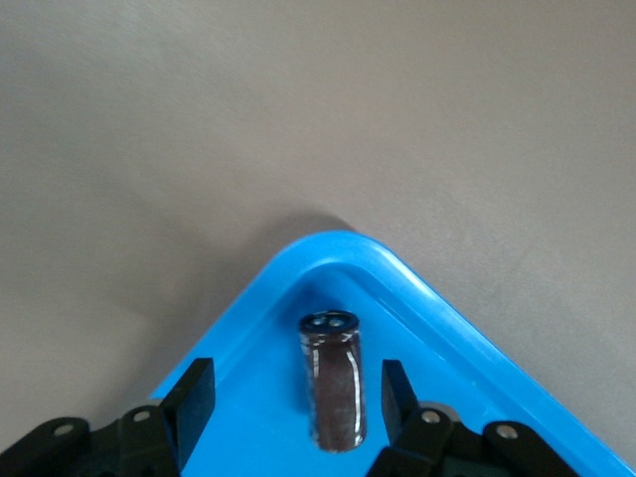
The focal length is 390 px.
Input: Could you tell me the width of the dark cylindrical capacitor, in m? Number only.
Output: 0.024
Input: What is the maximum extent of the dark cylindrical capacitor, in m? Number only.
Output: 0.063
